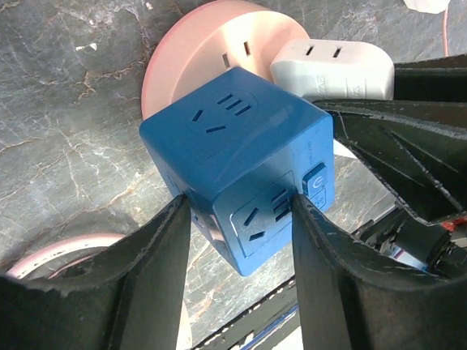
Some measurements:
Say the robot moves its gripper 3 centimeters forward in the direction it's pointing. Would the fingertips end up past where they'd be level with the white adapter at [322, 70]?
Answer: no
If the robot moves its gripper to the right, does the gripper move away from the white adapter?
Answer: no
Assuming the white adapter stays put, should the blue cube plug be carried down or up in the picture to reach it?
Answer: up
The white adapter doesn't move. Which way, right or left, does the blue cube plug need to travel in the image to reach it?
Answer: right
